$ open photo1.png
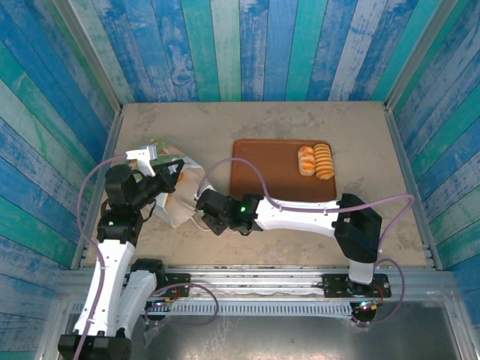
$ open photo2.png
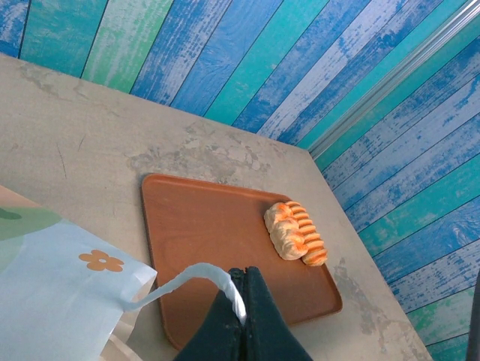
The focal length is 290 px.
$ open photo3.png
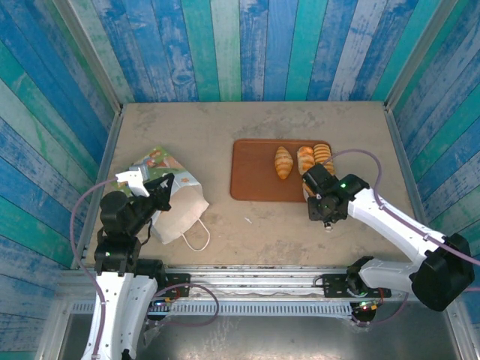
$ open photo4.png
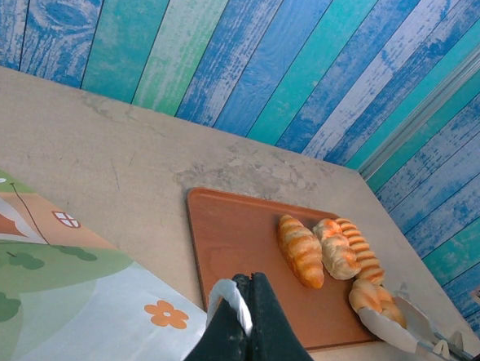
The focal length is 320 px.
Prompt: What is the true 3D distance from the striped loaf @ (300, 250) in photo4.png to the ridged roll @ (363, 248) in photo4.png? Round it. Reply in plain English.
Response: roughly 17 cm

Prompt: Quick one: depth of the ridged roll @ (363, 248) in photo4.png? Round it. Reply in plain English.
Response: The depth is 60 cm.

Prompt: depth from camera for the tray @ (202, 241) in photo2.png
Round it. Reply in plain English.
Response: It's roughly 46 cm from the lens.

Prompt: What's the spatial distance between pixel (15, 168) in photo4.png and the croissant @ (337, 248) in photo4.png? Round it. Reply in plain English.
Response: Around 49 cm, point to point.

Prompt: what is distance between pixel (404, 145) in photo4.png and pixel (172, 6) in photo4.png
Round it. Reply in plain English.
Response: ~75 cm

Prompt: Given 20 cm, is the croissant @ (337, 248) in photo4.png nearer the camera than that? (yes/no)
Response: no

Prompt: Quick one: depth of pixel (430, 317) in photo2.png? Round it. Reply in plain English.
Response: The depth is 72 cm.

